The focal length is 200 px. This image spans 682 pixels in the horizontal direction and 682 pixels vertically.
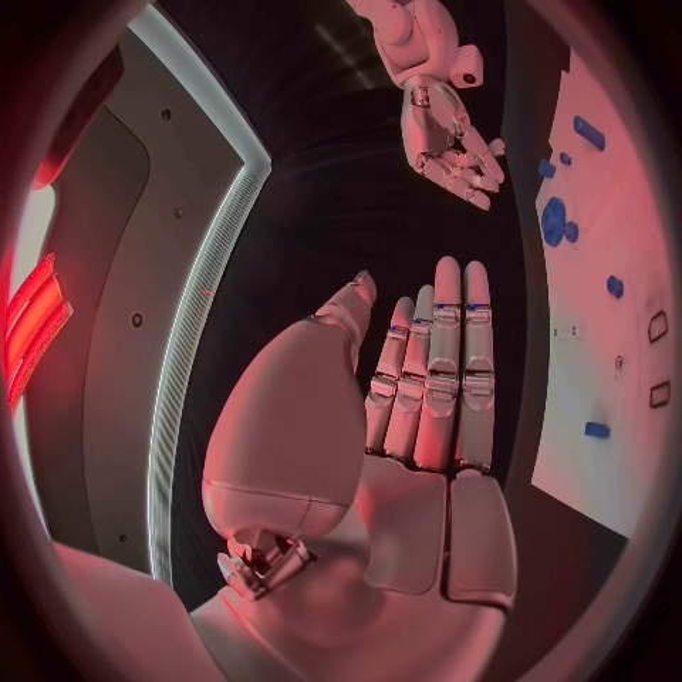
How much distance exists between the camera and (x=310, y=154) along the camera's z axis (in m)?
1.224

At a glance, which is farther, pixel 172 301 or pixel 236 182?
pixel 236 182

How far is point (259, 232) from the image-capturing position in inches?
44.36

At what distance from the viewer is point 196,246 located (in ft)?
3.406

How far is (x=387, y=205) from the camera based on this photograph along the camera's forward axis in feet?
2.481

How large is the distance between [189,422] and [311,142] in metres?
1.868

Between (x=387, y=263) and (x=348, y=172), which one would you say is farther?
(x=348, y=172)

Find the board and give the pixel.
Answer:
[613,384]

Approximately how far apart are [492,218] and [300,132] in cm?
153.5

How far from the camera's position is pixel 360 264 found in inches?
28.53

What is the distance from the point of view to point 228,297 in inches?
41.43

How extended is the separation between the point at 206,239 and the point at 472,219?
1.536 metres

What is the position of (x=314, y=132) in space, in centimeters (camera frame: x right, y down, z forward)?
(-22.9, -135.3, 119.1)

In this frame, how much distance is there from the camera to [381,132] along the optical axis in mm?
960

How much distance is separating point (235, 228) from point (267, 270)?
2.105 feet

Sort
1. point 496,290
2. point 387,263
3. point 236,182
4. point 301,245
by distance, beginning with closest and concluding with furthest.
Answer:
point 496,290, point 387,263, point 301,245, point 236,182

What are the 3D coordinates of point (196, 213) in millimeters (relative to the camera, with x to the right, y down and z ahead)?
(-1041, -733, 1018)

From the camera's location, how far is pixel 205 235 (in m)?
1.078
